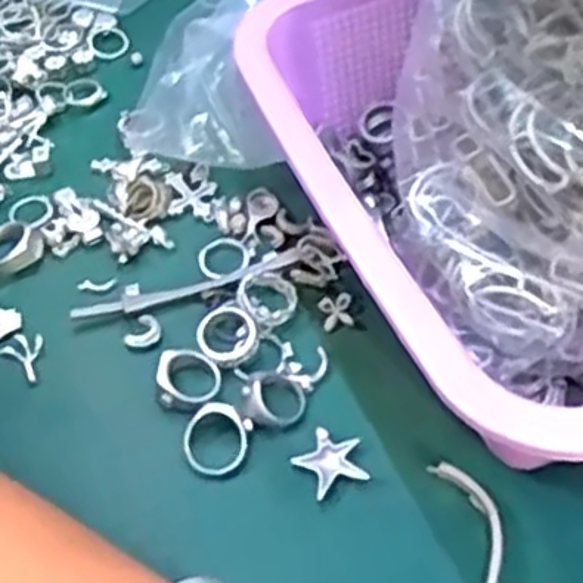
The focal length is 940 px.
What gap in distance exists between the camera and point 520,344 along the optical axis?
317 mm

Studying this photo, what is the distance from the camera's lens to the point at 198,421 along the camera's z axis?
351 millimetres

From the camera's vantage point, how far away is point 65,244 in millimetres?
404

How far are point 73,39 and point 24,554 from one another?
11.88 inches

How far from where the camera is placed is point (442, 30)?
0.308 metres

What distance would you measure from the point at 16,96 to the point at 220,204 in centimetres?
13.0

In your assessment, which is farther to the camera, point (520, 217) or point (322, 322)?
point (322, 322)

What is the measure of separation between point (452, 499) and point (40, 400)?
6.13 inches

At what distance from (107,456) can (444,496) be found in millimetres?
119

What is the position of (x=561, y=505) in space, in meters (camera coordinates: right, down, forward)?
(0.088, 0.070, 0.335)

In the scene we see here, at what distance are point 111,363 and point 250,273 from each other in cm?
6.7

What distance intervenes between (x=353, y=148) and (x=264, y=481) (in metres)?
0.147

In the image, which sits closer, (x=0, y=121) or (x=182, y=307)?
(x=182, y=307)

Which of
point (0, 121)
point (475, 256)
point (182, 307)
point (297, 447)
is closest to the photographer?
point (475, 256)

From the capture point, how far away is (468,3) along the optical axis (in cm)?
28.8

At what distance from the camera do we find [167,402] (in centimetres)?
35.5

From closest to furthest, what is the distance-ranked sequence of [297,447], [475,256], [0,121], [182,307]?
[475,256]
[297,447]
[182,307]
[0,121]

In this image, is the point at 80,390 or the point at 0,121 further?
the point at 0,121

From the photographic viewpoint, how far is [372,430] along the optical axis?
35.4 centimetres

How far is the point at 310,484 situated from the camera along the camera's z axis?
339 mm

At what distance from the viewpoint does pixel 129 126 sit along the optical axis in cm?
43.5

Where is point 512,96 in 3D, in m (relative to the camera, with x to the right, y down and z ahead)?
(0.064, -0.057, 0.279)

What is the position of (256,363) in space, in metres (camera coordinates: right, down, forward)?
(-0.014, 0.027, 0.368)
